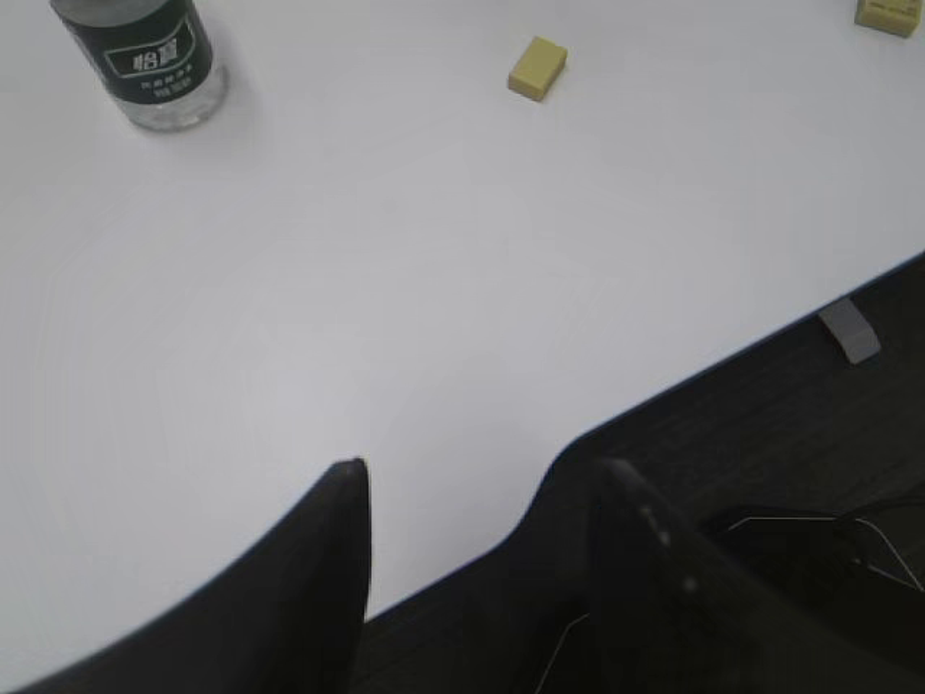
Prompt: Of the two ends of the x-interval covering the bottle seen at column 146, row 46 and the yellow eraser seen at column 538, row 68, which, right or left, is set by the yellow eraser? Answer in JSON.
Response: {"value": "right"}

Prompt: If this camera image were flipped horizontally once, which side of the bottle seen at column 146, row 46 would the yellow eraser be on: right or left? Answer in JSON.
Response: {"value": "left"}

